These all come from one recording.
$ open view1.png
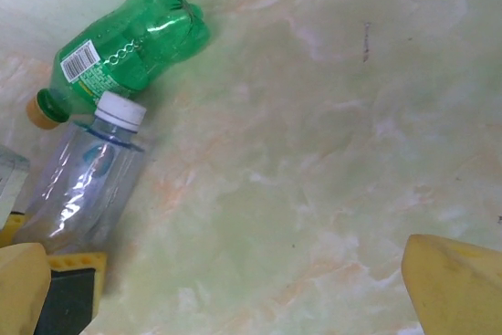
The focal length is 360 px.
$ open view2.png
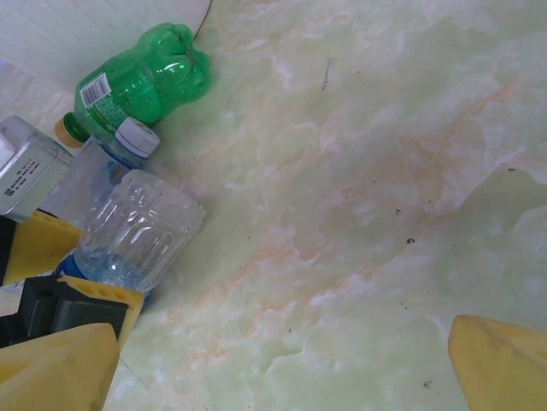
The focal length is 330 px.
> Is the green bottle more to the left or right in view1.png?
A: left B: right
A
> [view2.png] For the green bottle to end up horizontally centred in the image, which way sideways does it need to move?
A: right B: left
A
